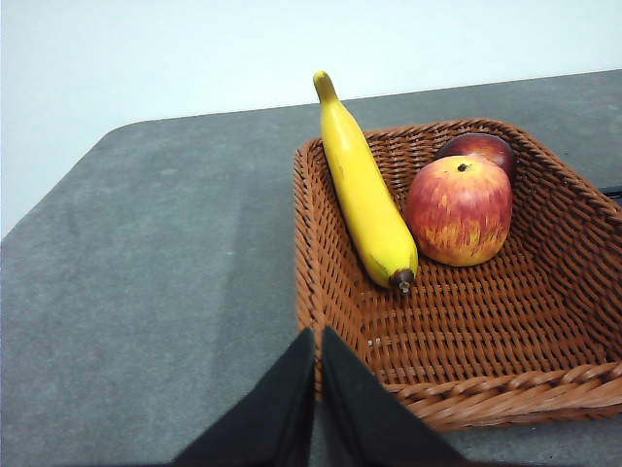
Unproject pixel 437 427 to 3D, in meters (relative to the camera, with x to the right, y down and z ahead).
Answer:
(0.050, 0.082, 0.187)

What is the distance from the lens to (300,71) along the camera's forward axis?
674 millimetres

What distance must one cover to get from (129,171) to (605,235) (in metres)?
0.492

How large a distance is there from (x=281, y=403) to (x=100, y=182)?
1.679 feet

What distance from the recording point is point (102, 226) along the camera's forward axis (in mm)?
430

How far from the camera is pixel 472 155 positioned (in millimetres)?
327

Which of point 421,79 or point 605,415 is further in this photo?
point 421,79

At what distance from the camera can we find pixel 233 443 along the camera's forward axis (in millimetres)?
71

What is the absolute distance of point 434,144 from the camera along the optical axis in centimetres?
40.2

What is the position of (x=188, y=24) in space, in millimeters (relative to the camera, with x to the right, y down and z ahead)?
(-185, -298, 631)

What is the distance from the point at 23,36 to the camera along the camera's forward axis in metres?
0.626

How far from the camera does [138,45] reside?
64.2 cm

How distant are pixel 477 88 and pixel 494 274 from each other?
47.7 cm

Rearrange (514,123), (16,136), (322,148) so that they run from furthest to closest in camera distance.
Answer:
(16,136), (514,123), (322,148)

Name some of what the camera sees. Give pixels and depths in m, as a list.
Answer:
- darker red fruit (479, 148): 0.331 m
- wicker basket (544, 378): 0.175 m
- red-yellow apple (459, 209): 0.280 m
- yellow banana (368, 195): 0.321 m

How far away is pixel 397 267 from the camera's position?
26.5cm

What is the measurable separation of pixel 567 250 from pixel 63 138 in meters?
0.726

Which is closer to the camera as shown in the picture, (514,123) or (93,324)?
(93,324)
